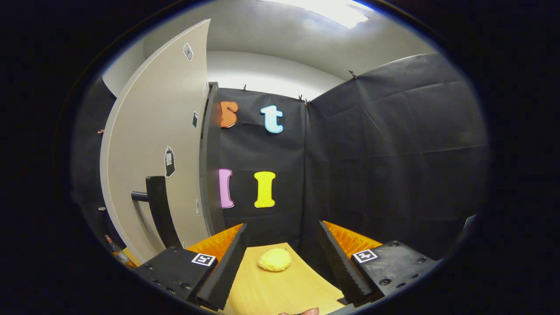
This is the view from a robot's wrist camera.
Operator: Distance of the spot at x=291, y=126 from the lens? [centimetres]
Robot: approximately 99.1cm
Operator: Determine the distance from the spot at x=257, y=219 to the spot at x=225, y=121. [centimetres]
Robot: approximately 73.5cm
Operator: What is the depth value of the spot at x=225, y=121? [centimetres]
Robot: approximately 80.5cm
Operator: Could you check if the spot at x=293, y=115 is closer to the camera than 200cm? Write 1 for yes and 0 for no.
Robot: 1
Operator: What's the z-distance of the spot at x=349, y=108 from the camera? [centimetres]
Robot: approximately 67.6cm
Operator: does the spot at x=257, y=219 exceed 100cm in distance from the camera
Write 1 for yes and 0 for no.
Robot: 0
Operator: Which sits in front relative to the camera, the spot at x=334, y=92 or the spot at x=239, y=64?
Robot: the spot at x=334, y=92
